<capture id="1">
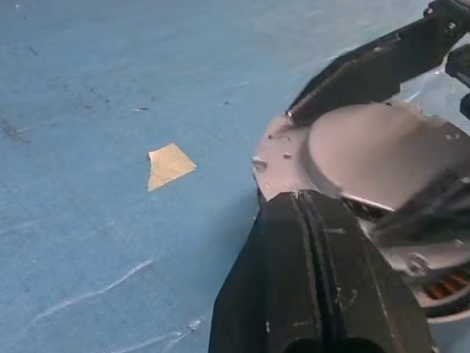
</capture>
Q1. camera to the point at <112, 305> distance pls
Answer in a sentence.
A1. The distance between the lens and the point at <112, 305> is 0.166 m.

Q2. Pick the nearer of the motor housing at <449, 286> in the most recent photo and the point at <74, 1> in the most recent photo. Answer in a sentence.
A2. Weighing the motor housing at <449, 286> in the most recent photo against the point at <74, 1> in the most recent photo for camera distance, the nearer is the motor housing at <449, 286> in the most recent photo.

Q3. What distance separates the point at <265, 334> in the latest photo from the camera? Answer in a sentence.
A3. The camera depth at the point at <265, 334> in the latest photo is 0.061 m.

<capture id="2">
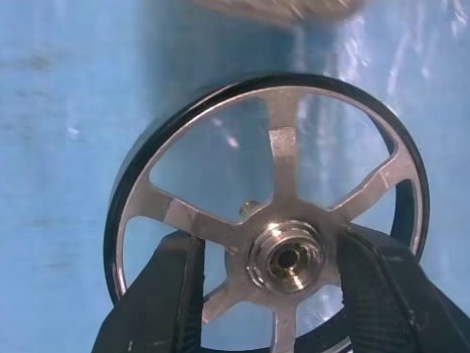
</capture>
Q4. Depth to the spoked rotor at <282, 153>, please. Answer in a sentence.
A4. The spoked rotor at <282, 153> lies at roughly 0.094 m from the camera.

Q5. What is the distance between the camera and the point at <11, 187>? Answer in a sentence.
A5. The camera depth at the point at <11, 187> is 0.214 m.

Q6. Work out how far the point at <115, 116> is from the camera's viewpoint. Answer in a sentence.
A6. Along the camera's viewing axis, the point at <115, 116> is 0.202 m out.

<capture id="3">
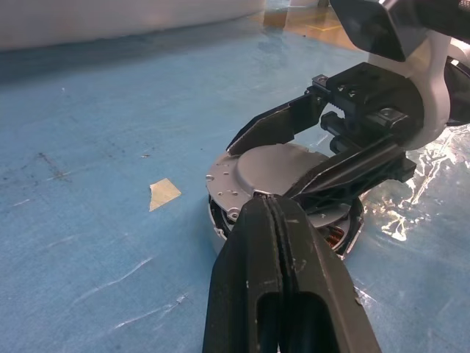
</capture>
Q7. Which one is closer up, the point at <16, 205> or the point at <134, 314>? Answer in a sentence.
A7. Looking at the point at <16, 205> and the point at <134, 314>, what sits nearer the lens is the point at <134, 314>.

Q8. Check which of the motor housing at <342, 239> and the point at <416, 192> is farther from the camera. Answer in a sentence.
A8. When the motor housing at <342, 239> and the point at <416, 192> are compared by camera distance, the farther is the point at <416, 192>.

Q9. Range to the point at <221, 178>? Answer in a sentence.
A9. In camera coordinates, the point at <221, 178> has a depth of 0.182 m.

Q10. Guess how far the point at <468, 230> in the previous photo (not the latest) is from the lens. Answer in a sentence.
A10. The camera sees the point at <468, 230> in the previous photo (not the latest) at a depth of 0.186 m.

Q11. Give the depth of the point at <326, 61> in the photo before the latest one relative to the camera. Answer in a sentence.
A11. The camera sees the point at <326, 61> in the photo before the latest one at a depth of 0.189 m.

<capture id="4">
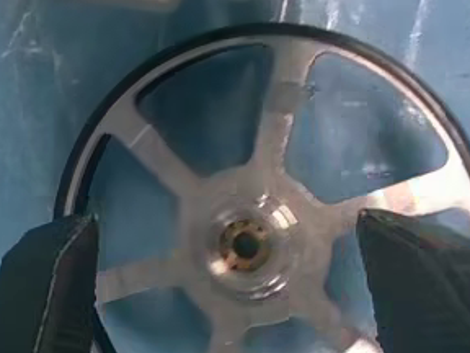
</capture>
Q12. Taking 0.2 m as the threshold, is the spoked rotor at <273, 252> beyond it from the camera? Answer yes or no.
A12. No.

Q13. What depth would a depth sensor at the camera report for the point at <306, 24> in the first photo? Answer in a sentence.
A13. The camera is separated from the point at <306, 24> in the first photo by 0.386 m.

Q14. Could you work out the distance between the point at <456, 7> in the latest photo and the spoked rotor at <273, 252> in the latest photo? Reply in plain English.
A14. Straight-line distance, the point at <456, 7> in the latest photo to the spoked rotor at <273, 252> in the latest photo: 0.067 m.

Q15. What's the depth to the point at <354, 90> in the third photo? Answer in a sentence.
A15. The range from the camera to the point at <354, 90> in the third photo is 0.164 m.

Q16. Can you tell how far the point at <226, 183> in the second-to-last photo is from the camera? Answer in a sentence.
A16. The distance from the camera to the point at <226, 183> in the second-to-last photo comes out to 0.177 m.

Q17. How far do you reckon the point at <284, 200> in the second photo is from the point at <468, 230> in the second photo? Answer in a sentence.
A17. From the point at <284, 200> in the second photo to the point at <468, 230> in the second photo it is 0.133 m.

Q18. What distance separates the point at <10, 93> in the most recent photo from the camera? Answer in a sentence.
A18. The distance between the lens and the point at <10, 93> in the most recent photo is 0.143 m.

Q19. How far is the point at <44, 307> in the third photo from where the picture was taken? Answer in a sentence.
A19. Relative to the camera, the point at <44, 307> in the third photo sits at a depth of 0.153 m.

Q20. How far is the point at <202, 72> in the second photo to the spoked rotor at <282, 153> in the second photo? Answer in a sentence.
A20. The point at <202, 72> in the second photo and the spoked rotor at <282, 153> in the second photo sit about 0.113 m from each other.

